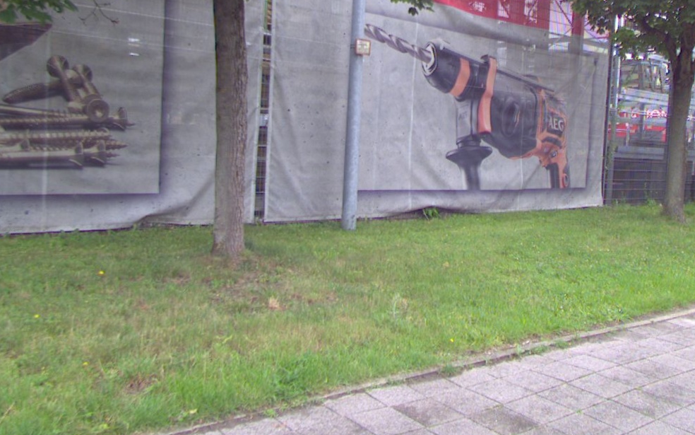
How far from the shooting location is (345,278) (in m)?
6.58

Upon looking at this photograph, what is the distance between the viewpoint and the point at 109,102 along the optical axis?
8.20 meters

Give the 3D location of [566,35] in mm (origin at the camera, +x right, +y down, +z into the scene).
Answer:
(4154, -3294, 12826)

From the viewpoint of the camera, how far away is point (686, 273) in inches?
293

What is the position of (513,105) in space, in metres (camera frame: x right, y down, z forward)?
(2.96, -1.92, 12.25)

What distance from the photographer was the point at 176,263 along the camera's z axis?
6493mm

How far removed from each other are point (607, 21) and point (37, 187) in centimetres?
961

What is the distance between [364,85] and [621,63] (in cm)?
842

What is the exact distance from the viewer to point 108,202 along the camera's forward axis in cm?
832

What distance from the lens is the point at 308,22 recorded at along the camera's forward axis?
959 centimetres

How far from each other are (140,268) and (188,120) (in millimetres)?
2937

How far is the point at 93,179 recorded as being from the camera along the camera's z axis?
819 centimetres

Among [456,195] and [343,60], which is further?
[456,195]

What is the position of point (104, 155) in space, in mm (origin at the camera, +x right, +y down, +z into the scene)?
(-2768, -697, 8223)

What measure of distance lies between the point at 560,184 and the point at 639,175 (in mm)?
3036

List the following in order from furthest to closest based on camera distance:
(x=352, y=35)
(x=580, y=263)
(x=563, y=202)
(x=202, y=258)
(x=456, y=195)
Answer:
1. (x=563, y=202)
2. (x=456, y=195)
3. (x=352, y=35)
4. (x=580, y=263)
5. (x=202, y=258)

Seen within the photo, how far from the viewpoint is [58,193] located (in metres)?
7.99

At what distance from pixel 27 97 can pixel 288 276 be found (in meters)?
3.63

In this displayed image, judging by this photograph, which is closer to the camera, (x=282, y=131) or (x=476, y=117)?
(x=282, y=131)

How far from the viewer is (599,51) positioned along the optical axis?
13.5 meters

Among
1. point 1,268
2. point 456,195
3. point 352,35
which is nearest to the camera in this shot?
point 1,268

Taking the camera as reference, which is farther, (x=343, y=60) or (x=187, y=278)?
(x=343, y=60)

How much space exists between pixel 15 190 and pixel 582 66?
10.1 metres
